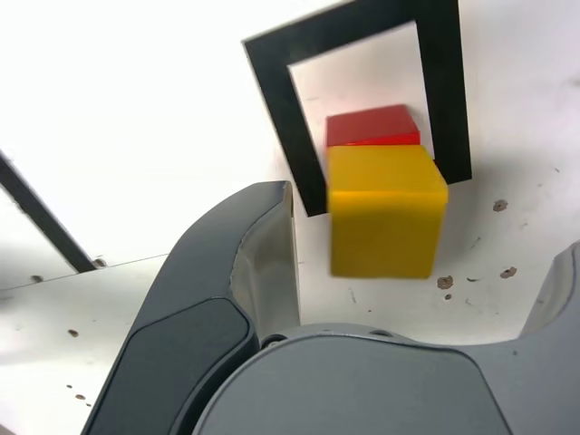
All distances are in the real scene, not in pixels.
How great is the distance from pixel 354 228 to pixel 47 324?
1.055 feet

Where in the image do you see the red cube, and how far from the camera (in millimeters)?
(372, 126), 164 millimeters

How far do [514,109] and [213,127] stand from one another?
156 mm

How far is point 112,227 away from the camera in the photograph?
245mm

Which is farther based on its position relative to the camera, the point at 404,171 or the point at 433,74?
the point at 433,74

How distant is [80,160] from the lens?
0.217 meters

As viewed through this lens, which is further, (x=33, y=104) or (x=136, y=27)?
(x=33, y=104)

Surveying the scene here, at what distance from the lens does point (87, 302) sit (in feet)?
0.961

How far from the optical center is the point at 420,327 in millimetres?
270

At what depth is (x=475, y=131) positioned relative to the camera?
18.4 cm

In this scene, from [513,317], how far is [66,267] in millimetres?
338

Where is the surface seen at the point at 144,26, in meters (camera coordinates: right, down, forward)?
(-0.070, -0.093, 0.171)

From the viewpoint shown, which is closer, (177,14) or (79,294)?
(177,14)

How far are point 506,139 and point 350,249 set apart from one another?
119 mm

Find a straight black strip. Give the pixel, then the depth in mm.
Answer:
(36,213), 244 mm

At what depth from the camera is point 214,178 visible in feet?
0.706

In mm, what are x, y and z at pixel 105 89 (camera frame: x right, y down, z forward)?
(-99, -70, 190)

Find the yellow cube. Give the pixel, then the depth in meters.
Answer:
(385,213), 0.120 meters

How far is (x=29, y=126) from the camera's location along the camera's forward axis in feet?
0.681

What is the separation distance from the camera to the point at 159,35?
0.173 m
